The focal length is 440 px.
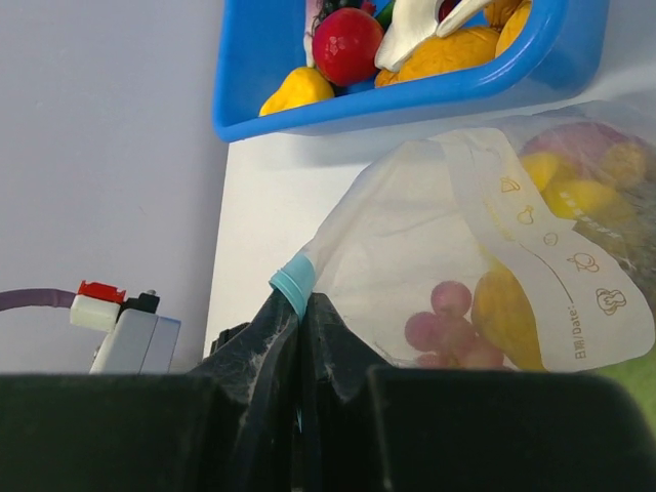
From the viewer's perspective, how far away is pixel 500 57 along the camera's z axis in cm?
23.1

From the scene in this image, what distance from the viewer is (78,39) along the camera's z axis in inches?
24.55

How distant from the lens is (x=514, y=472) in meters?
0.03

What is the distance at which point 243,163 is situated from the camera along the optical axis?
2.330 feet

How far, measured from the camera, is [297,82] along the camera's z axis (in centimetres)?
49.0

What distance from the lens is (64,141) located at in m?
0.63

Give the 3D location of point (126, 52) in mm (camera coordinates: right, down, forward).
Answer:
(-313, -301, 667)

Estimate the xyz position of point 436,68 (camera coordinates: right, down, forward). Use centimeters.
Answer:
(8.4, -13.9, 34.7)

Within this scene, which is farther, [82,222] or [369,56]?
[82,222]

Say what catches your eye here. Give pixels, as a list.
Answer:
- clear floppy zip-top bag (388, 226)

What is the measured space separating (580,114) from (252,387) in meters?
0.32

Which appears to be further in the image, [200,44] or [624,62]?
[200,44]

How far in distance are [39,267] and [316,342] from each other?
2.243ft

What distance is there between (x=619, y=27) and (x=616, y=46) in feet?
0.04

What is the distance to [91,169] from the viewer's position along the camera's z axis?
659 mm

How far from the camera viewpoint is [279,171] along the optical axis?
0.62 meters

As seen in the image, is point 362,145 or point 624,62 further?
point 362,145

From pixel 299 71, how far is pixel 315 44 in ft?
0.14
